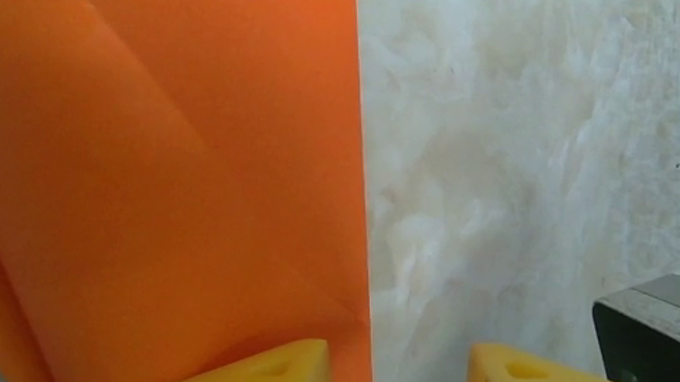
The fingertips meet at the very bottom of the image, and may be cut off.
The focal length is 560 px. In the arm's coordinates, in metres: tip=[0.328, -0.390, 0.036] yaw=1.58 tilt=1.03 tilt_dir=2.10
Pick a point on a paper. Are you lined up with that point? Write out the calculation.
Paper: at (164, 133)
Where the gripper would land if lowered straight down: (329, 349)
Error right in the image ≈ -0.033 m
Error up in the image ≈ 0.038 m
Image right, in the arm's axes = (cos(yaw), sin(yaw)) = (cos(1.58), sin(1.58)) = (-0.009, 1.000)
Image up, in the arm's axes = (-sin(yaw), cos(yaw)) = (-1.000, -0.009)
Move = error right × image right + error up × image up = -0.033 × (-0.009, 1.000) + 0.038 × (-1.000, -0.009) = (-0.038, -0.033) m
Target = tip + move = (0.328, -0.390) + (-0.038, -0.033) = (0.290, -0.423) m
Distance to move = √((-0.038)² + (-0.033)²) = 0.050 m
Lined up (within 0.02 m)? 0.050 ≥ 0.02, so no
